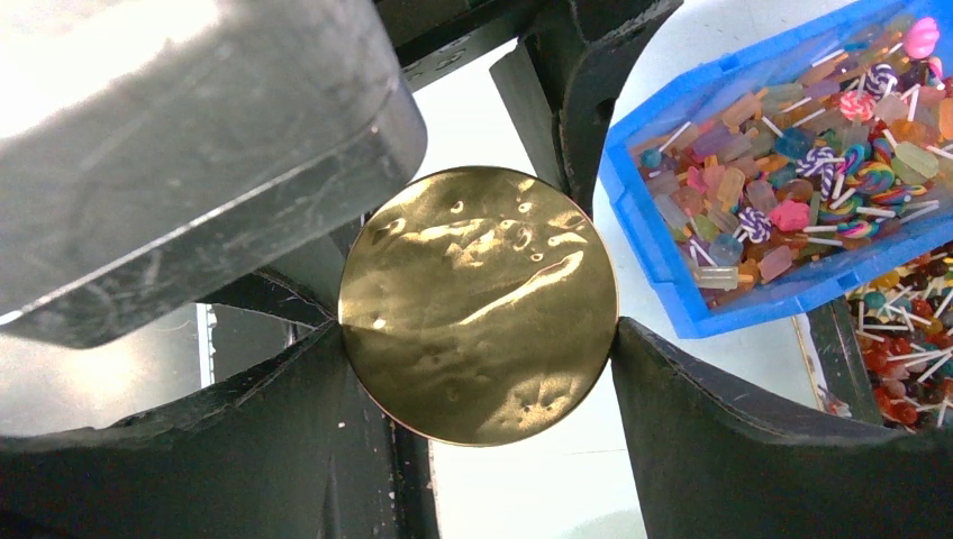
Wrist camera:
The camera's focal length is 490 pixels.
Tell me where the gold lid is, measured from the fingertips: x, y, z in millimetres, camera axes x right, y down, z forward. (0, -7, -12)
